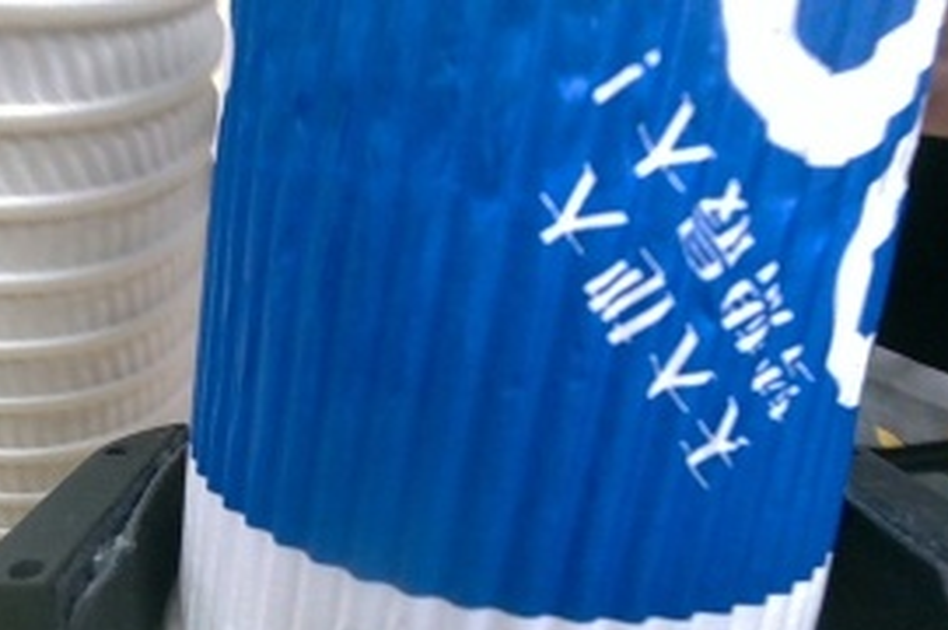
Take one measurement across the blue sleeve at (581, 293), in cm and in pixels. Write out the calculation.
Actual span ≈ 5.0 cm
Opposite edges: (211, 259), (873, 321)
Span in pixels = √((873 - 211)² + (321 - 259)²) = 665 px
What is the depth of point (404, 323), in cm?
5.0
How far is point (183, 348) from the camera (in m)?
0.168
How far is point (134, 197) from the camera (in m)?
0.128
